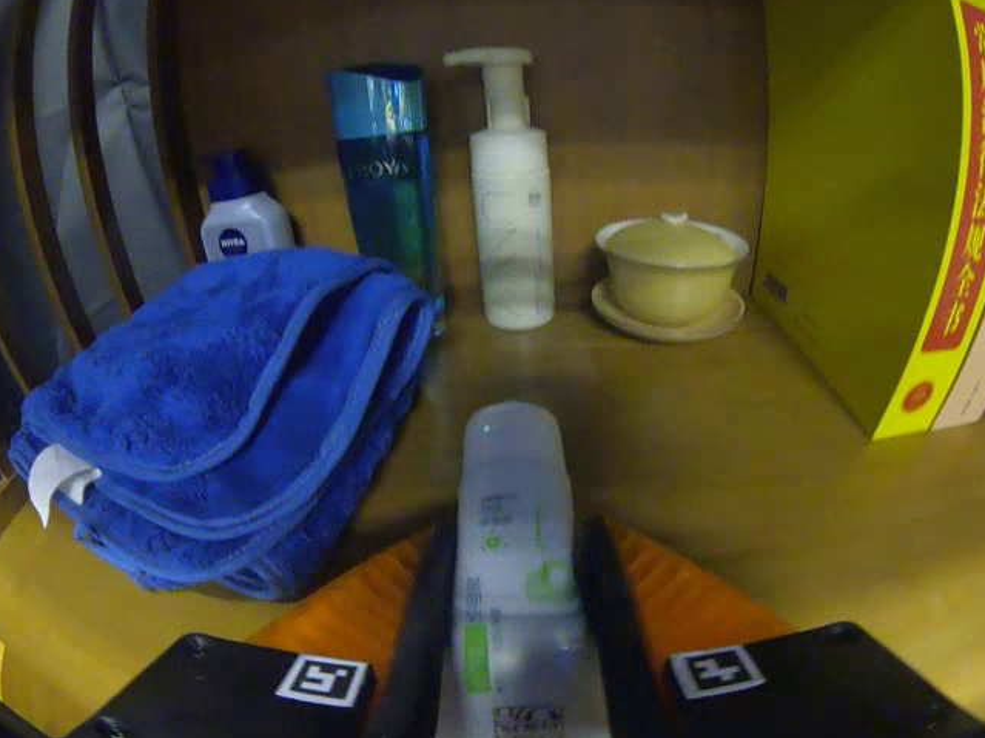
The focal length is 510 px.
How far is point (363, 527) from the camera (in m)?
0.170
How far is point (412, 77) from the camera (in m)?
0.225
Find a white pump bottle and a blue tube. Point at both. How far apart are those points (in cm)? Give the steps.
White pump bottle: at (510, 199), depth ~ 26.5 cm
Blue tube: at (384, 170), depth ~ 24.2 cm
Offset in the image plane ~ 6.6 cm
Depth offset = 26.5 - 24.2 = 2.3 cm
Distance = sqrt(offset in the image plane**2 + depth offset**2) = sqrt(6.6**2 + 2.3**2) = 7.0 cm
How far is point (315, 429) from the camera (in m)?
0.155
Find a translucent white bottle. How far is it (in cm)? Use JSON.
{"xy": [515, 532], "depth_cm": 12.9}
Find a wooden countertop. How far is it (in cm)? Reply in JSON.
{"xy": [751, 486], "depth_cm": 17.8}
